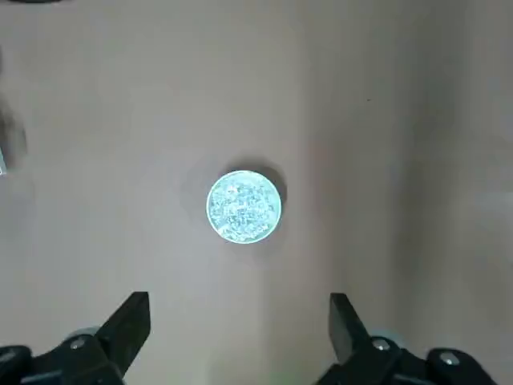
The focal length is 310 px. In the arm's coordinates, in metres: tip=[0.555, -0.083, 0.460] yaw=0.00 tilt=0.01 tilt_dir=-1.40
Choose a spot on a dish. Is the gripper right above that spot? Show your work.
Dish: at (244, 206)
Going straight down, the gripper lands at: (256, 192)
Offset right in the image ≈ -0.022 m
Offset up in the image ≈ -0.028 m
Image right, in the arm's axes = (cos(yaw), sin(yaw)) = (cos(0.00), sin(0.00)) = (1.000, 0.000)
Image up, in the arm's axes = (-sin(yaw), cos(yaw)) = (0.000, 1.000)
Move = offset right × image right + offset up × image up = -0.022 × (1.000, 0.000) + (-0.028) × (0.000, 1.000) = (-0.022, -0.028) m
Goal = tip + move = (0.555, -0.083) + (-0.022, -0.028) = (0.533, -0.111) m
Length of the move = √((-0.022)² + (-0.028)²) = 0.036 m
Lined up (within 0.02 m)? 0.036 ≥ 0.02, so no
